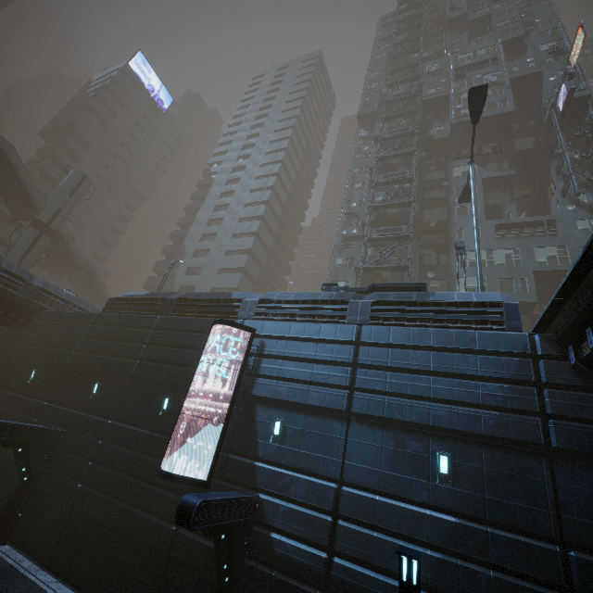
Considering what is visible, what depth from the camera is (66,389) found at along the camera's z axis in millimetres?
17828

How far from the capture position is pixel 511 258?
26.4 m

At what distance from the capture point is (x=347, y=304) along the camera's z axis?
1404 centimetres

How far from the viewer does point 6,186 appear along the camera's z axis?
32.7 m

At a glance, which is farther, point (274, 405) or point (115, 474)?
point (115, 474)

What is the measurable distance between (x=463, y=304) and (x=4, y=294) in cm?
2904

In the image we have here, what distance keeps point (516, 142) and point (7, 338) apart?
51.5 m

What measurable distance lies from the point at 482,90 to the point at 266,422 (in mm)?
20373

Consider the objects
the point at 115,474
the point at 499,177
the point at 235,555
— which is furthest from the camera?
the point at 499,177

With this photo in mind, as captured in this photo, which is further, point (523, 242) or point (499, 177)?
point (499, 177)

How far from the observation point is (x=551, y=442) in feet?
28.6

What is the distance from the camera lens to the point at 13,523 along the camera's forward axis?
13.9m

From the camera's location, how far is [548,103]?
98.4ft

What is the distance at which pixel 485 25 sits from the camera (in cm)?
4531

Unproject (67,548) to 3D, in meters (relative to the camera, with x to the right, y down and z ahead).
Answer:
(-9.86, 10.81, 12.74)

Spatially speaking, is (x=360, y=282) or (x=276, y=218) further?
(x=276, y=218)

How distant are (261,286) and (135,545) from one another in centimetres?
3337

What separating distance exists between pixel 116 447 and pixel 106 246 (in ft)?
163

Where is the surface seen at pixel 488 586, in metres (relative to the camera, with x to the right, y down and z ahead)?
(5.01, 7.57, 7.72)

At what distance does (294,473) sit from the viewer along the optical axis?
1079 centimetres

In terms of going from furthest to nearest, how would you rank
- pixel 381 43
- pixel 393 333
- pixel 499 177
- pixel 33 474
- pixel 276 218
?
pixel 381 43
pixel 276 218
pixel 499 177
pixel 33 474
pixel 393 333

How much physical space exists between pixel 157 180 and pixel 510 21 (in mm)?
64488

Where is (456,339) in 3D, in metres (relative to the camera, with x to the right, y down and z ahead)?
(5.94, 1.60, 11.02)
